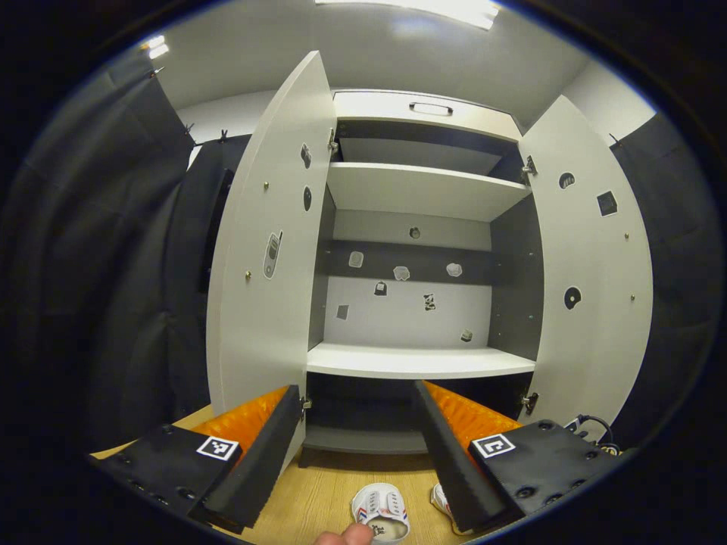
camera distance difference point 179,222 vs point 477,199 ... 25 centimeters
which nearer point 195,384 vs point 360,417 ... point 360,417
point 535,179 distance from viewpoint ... 40 centimeters
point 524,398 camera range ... 35 centimeters
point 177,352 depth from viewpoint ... 73 centimeters
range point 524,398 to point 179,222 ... 129 centimeters
